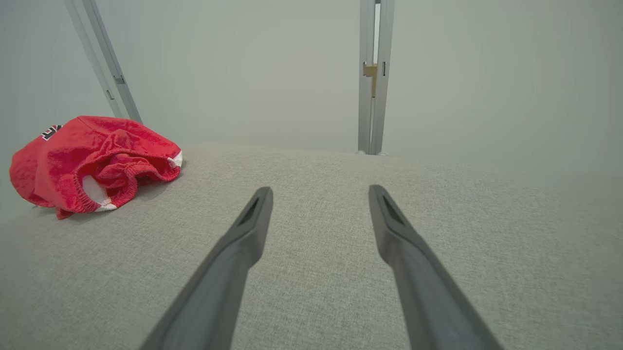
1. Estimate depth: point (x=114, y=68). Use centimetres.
roughly 89.9 centimetres
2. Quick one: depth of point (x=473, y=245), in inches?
roughly 9.5 inches
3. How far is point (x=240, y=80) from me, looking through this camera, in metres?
roughly 0.792 metres
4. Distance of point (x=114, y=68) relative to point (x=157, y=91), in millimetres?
roughly 176 millimetres
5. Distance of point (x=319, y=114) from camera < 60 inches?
yep
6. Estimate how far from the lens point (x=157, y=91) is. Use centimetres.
roughly 93.7 centimetres
